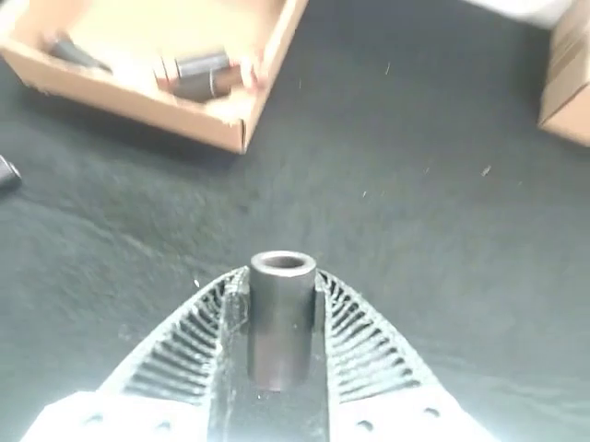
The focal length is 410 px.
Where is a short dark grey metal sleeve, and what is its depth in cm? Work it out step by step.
Location: (281, 318)
Edge pixels: (249, 320), (313, 321)
Size in pixels = sqrt((313 - 249)**2 + (321 - 320)**2) = 64 px
Actual size ~ 1.8 cm
Distance from the camera = focal length * actual size / size in pixels = 410 * 1.8 / 64 = 11.5 cm
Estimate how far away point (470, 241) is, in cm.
26.1
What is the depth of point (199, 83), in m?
0.246
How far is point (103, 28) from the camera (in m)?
0.274
